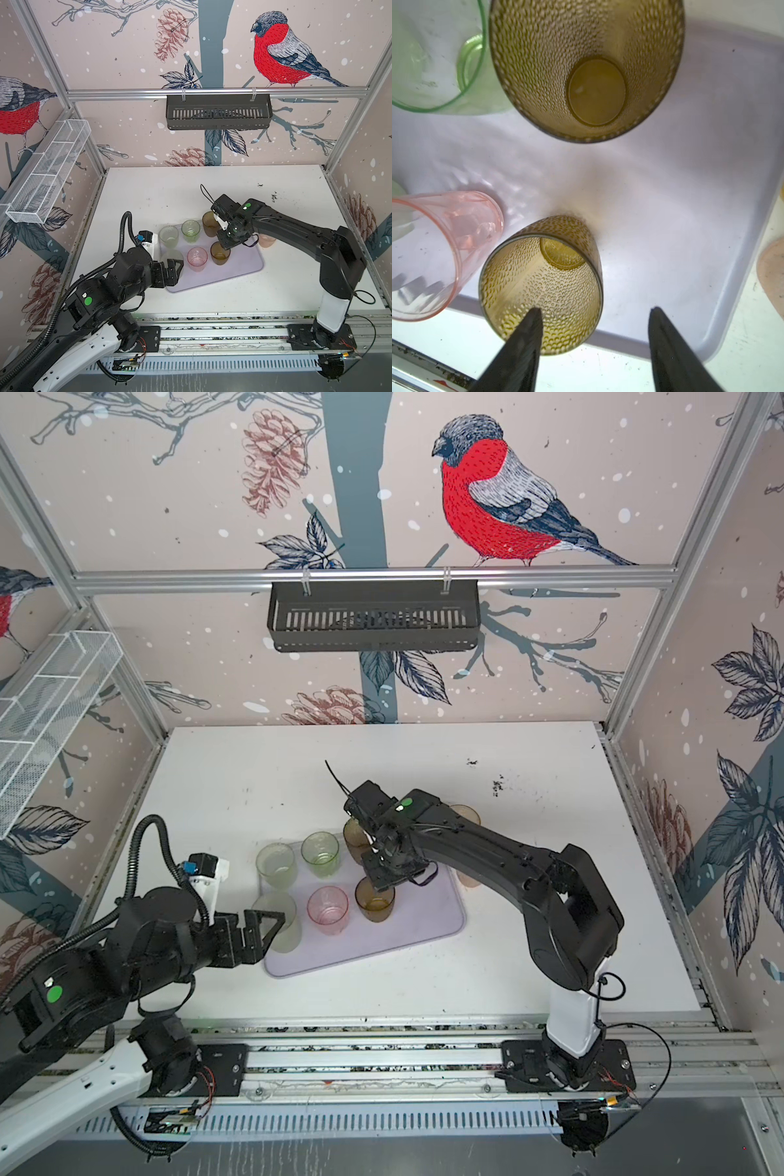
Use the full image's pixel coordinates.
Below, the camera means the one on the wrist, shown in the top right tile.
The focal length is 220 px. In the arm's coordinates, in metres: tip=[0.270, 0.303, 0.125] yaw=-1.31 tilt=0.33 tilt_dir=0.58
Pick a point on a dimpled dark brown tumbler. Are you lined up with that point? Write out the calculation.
Dimpled dark brown tumbler: pixel (541, 288)
Spot straight below the gripper: (599, 279)
Offset right in the image ≈ -0.049 m
Offset up in the image ≈ -0.033 m
Image right, in the arm's axes = (cos(yaw), sin(yaw)) = (cos(-1.31), sin(-1.31)) = (0.258, -0.966)
Image up, in the arm's axes = (-sin(yaw), cos(yaw)) = (0.966, 0.258)
Move = offset right × image right + offset up × image up = -0.049 × (0.258, -0.966) + (-0.033) × (0.966, 0.258) = (-0.045, 0.039) m
Goal = tip + move = (0.270, 0.303) + (-0.045, 0.039) = (0.225, 0.342) m
Distance to move = √((-0.045)² + 0.039²) = 0.060 m
Lined up (within 0.02 m)? 0.060 ≥ 0.02, so no
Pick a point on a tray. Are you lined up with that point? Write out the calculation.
Tray: pixel (707, 170)
Spot straight below the gripper: (599, 279)
Offset right in the image ≈ 0.085 m
Offset up in the image ≈ 0.053 m
Image right, in the arm's axes = (cos(yaw), sin(yaw)) = (cos(-1.31), sin(-1.31)) = (0.258, -0.966)
Image up, in the arm's axes = (-sin(yaw), cos(yaw)) = (0.966, 0.258)
Move = offset right × image right + offset up × image up = 0.085 × (0.258, -0.966) + 0.053 × (0.966, 0.258) = (0.073, -0.068) m
Goal = tip + move = (0.270, 0.303) + (0.073, -0.068) = (0.343, 0.235) m
Distance to move = √(0.073² + (-0.068)²) = 0.100 m
Lined up (within 0.02 m)? 0.100 ≥ 0.02, so no
